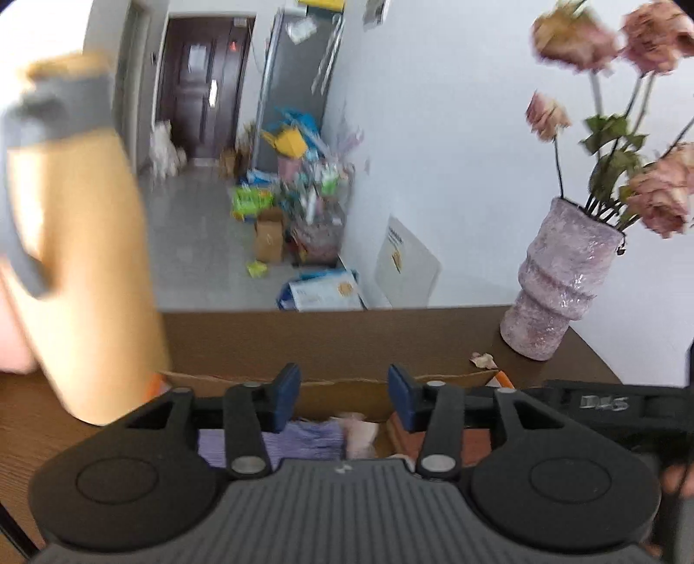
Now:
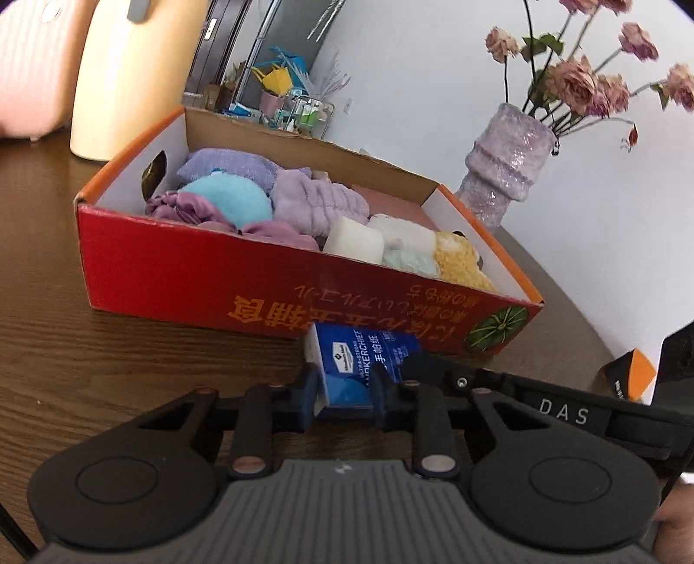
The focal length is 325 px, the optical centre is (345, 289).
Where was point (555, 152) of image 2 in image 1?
[622, 250]
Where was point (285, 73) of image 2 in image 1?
[296, 133]
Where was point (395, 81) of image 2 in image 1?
[413, 135]
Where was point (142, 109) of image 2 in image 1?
[114, 376]
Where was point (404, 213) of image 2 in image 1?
hidden
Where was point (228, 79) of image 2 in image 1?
[242, 142]
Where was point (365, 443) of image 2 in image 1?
out of view
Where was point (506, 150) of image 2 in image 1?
[568, 270]
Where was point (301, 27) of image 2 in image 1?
[302, 80]
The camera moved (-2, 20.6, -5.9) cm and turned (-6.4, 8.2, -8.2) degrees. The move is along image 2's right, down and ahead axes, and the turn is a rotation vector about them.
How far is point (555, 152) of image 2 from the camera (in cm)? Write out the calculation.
In image 1: (622, 250)
Lens distortion: too large to triangulate
Depth: about 45.6 cm
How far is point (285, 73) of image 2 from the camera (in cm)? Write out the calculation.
In image 1: (296, 133)
Lens distortion: too large to triangulate
Depth: about 206.3 cm
